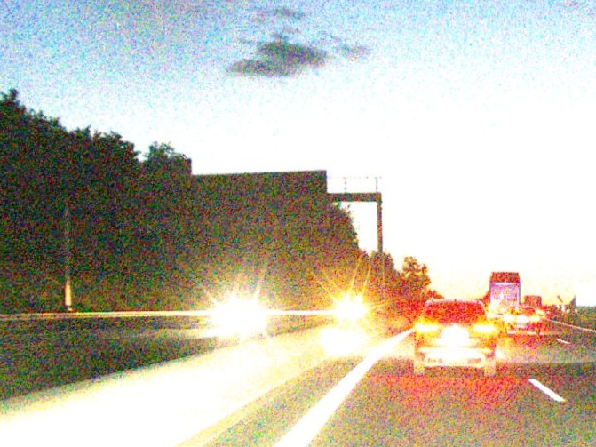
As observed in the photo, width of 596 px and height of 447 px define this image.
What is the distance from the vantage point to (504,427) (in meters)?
18.1

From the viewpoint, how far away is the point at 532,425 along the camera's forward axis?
60.8 ft

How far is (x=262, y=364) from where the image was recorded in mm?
24212

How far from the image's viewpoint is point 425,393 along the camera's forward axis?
25.2m

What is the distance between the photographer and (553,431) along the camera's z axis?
17553 millimetres

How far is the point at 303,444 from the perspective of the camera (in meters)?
15.6
